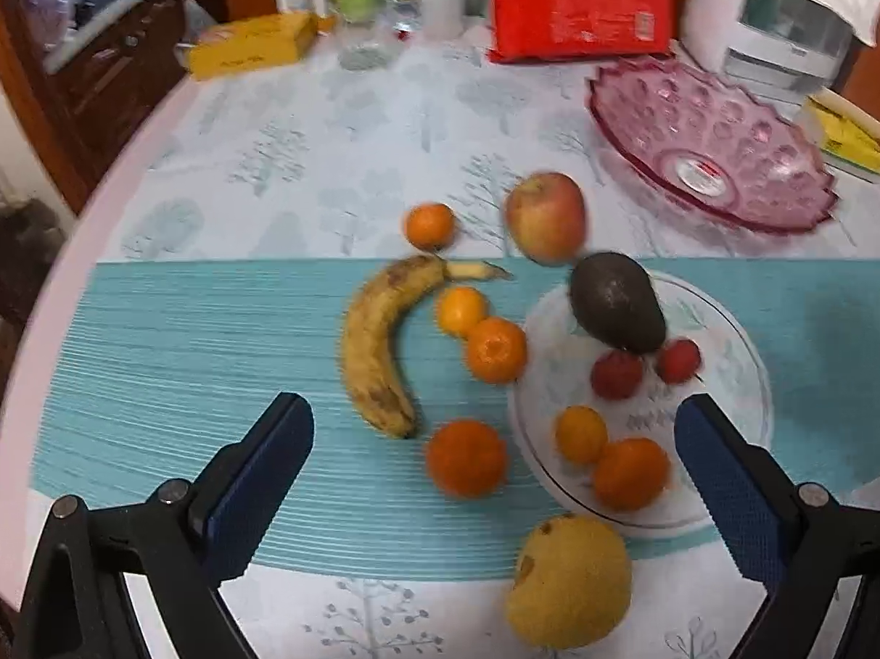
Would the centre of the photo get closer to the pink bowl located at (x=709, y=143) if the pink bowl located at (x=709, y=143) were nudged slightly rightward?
no

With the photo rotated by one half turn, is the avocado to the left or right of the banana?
left

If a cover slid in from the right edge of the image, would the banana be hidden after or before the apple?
after

